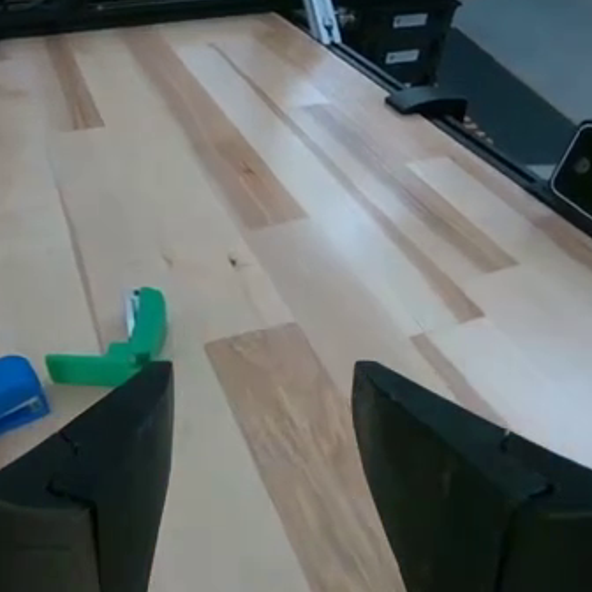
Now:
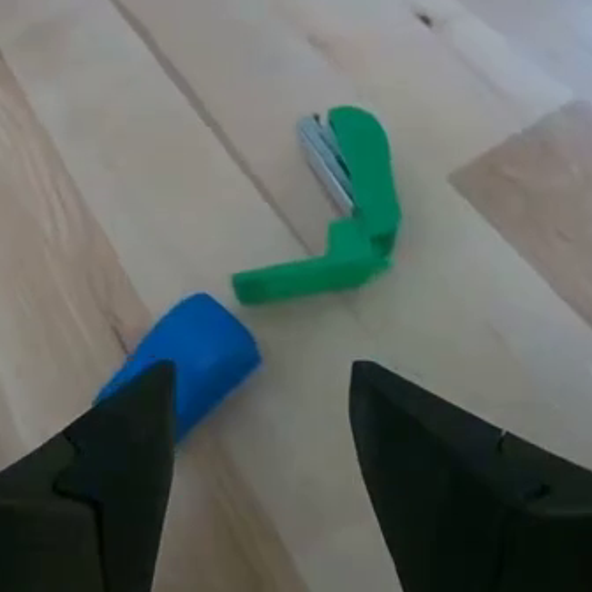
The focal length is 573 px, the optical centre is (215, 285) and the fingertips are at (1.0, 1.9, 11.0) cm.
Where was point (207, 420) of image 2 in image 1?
out of view
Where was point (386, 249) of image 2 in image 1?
[143, 363]
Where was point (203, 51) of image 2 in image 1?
[100, 246]
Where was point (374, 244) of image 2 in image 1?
[137, 358]
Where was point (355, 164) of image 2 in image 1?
[141, 316]
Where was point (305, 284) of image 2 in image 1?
[89, 370]
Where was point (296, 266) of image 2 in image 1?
[86, 358]
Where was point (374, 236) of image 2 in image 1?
[136, 354]
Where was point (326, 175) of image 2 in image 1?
[128, 318]
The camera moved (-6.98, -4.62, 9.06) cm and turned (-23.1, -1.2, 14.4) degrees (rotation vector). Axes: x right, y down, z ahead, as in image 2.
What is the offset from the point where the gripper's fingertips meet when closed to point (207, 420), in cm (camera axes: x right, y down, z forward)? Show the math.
Match in image 1: out of view, so can't triangulate
Estimated depth ≈ 13.8 cm
Right of the camera = (x − centre x) × depth / focal length = (207 − 215) × 13.8 / 573 = -0.2 cm
Down from the camera = (y − centre y) × depth / focal length = (420 − 285) × 13.8 / 573 = 3.3 cm
From the fingertips = (right, down, depth) − fingertips = (-0.2, 3.3, 13.8) − (1.0, 1.9, 11.0) = (-1.2, 1.4, 2.8) cm
Between the fingers? no
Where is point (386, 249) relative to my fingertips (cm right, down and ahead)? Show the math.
Match in image 1: (143, 363)
Lens distortion: small
Without the rotation = (143, 363) rotated by (23.1, 1.2, -14.4) degrees = (146, 145)
Shift in x = 146 − 386 = -240 px
Pixels from centre = 146 − 215 = -69 px
Depth = (focal length × move right − pixels from centre × move ahead) / shift = (573 × (-6.98) − (-69) × 9.06) / (-240) = (-3999.54 − (-625.14)) / (-240) = -3374.4 / (-240) = 14.1 cm
Right of the camera = (x − centre x) × depth / focal length = (386 − 215) × 14.1 / 573 = 4.2 cm
Down from the camera = (y − centre y) × depth / focal length = (249 − 285) × 14.1 / 573 = -0.9 cm
From the fingertips = (right, down, depth) − fingertips = (4.2, -0.9, 14.1) − (1.0, 1.9, 11.0) = (3.2, -2.8, 3.1) cm
Between the fingers? no
